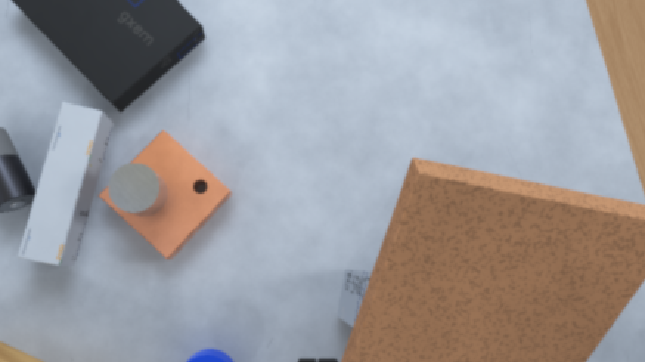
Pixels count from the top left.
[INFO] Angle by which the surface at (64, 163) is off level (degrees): 0 deg
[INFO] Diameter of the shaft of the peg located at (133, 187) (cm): 3.0 centimetres
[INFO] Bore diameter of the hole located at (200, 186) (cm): 1.0 centimetres
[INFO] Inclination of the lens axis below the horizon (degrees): 78 deg
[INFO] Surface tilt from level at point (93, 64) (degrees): 0 deg
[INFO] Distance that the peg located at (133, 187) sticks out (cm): 2.5 centimetres
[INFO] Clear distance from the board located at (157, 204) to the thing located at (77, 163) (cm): 0.8 centimetres
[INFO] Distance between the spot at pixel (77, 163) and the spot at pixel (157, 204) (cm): 5.9 centimetres
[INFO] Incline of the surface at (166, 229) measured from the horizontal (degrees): 0 deg
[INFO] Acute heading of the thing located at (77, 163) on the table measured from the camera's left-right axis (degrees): 78 deg
